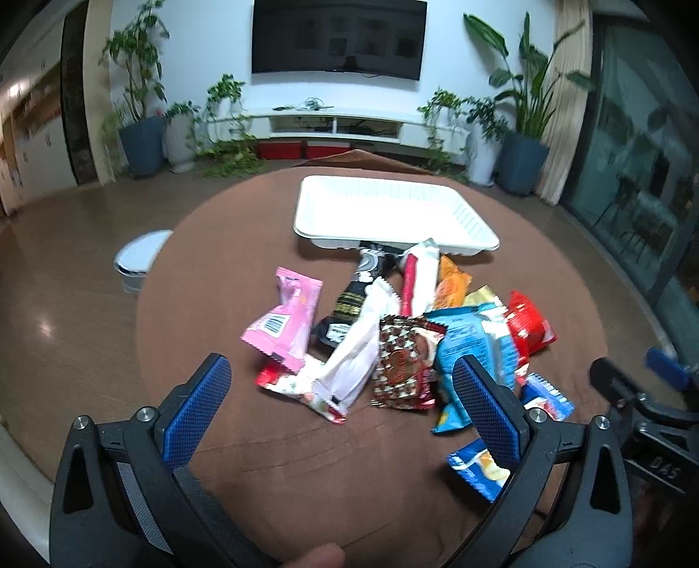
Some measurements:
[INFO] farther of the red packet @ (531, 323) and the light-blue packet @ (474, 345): the red packet
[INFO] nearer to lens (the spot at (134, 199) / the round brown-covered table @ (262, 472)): the round brown-covered table @ (262, 472)
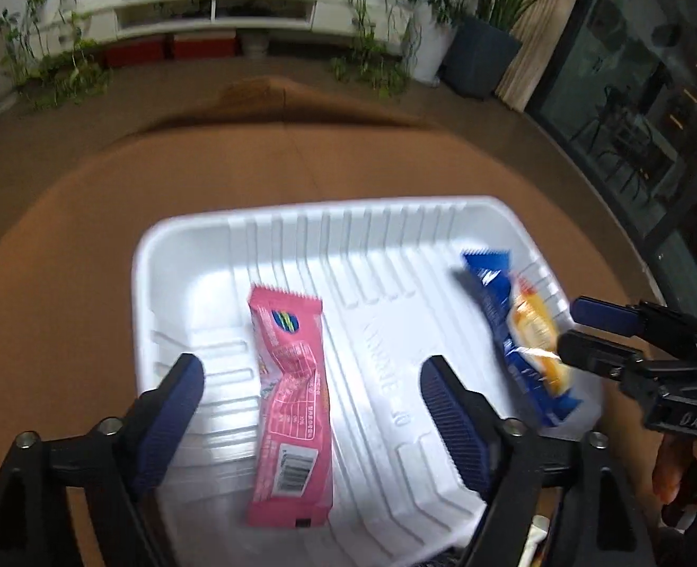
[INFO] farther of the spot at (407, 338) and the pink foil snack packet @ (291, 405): the spot at (407, 338)
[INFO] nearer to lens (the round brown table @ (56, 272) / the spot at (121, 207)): the round brown table @ (56, 272)
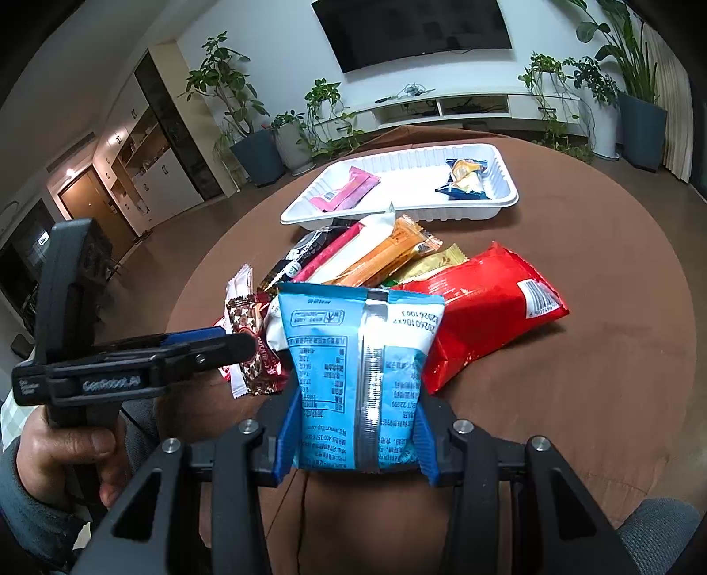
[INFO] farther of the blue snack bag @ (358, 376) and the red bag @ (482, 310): the red bag
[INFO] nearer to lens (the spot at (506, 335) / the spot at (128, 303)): the spot at (506, 335)
